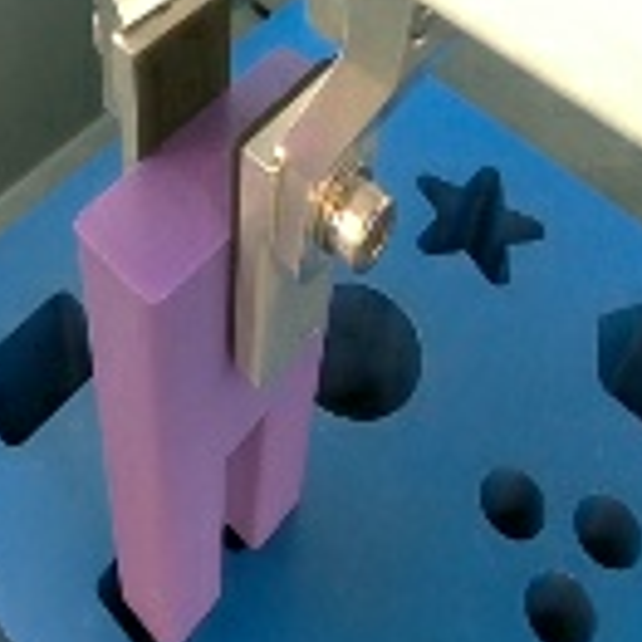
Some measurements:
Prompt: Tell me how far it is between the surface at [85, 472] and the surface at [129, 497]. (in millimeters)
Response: 60mm

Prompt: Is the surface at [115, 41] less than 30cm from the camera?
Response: yes

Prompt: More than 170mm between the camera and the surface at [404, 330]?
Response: yes

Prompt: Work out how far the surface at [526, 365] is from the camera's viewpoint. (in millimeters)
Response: 254mm

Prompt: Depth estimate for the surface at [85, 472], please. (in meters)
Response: 0.211m

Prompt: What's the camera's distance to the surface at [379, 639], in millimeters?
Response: 199mm

